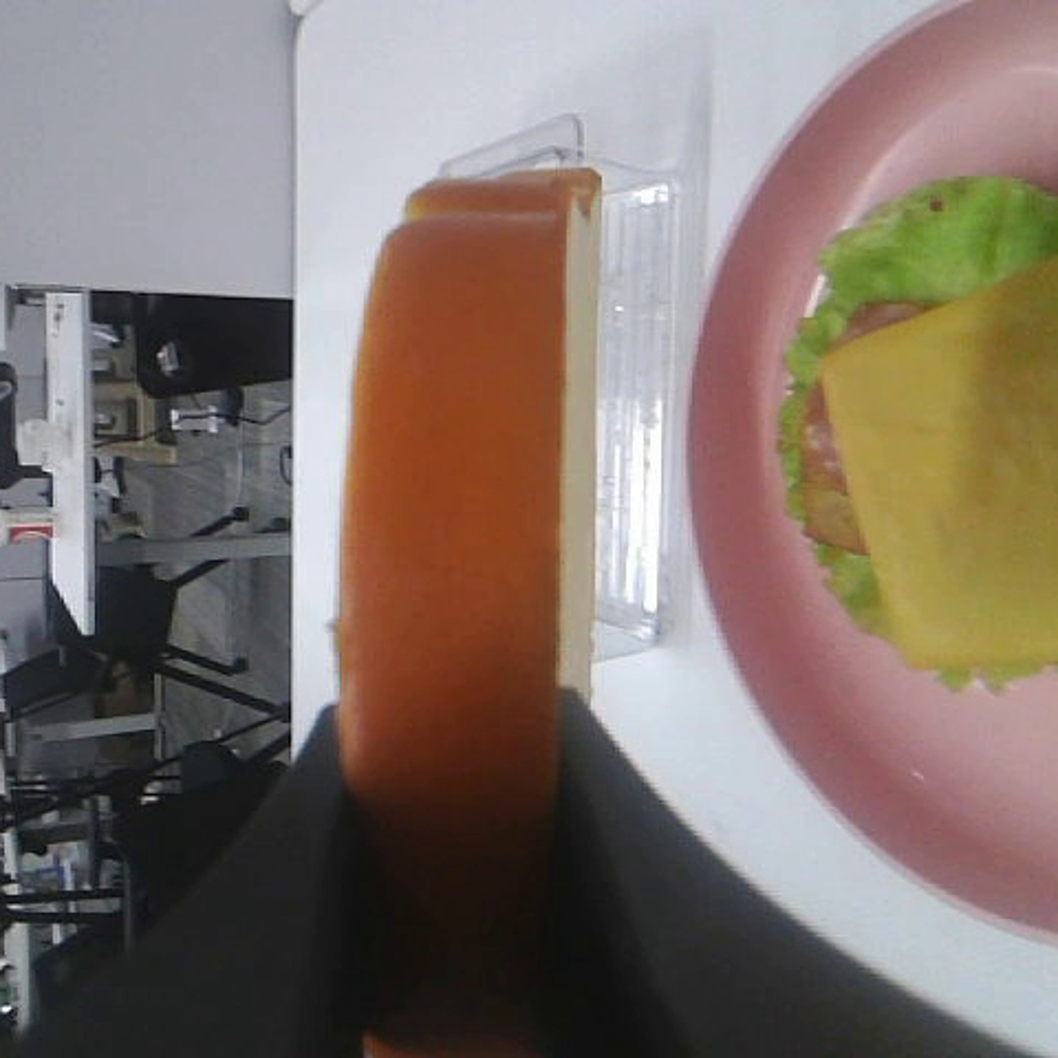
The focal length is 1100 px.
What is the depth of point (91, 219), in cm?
79.1
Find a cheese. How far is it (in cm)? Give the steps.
Pixel: (986, 408)
Endpoints: (977, 294), (977, 664)
Apparent size = 664 − 294 = 370 px
True size ≈ 8.3 cm
Distance from the camera = focal length × true size ÷ apparent size = 1100 × 8.3 ÷ 370 = 24.7 cm
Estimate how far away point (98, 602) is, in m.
3.316
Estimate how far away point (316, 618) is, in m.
0.828
